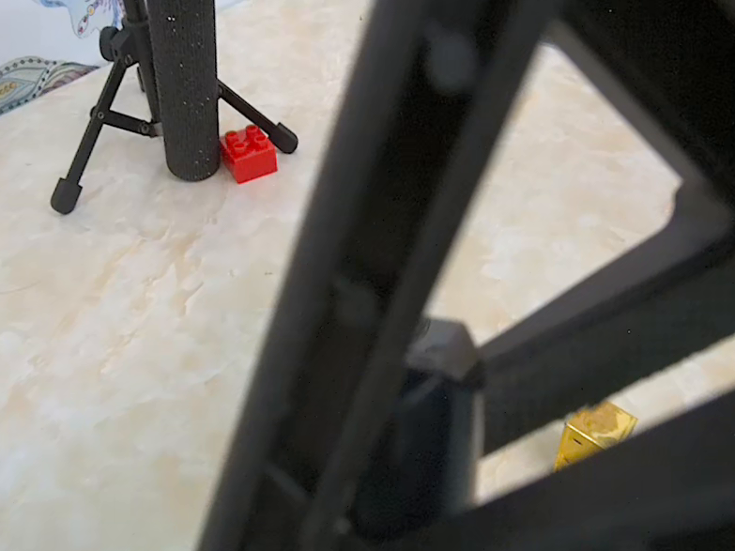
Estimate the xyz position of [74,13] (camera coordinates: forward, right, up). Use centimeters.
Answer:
(58.9, -27.2, 22.6)

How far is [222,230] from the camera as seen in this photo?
0.421 m

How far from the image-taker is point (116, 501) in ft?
0.937

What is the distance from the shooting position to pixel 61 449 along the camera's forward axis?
30.5 centimetres

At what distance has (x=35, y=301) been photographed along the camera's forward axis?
0.376 metres

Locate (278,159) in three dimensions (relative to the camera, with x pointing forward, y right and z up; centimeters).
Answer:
(47.9, -6.8, 8.2)

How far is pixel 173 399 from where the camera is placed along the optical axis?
0.325 meters

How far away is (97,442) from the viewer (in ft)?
1.008

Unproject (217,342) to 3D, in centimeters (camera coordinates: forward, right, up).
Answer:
(35.3, -8.4, -3.5)

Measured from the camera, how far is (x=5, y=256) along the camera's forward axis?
1.327 feet

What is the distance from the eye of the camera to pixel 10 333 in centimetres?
35.8

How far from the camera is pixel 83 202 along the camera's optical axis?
1.458 feet
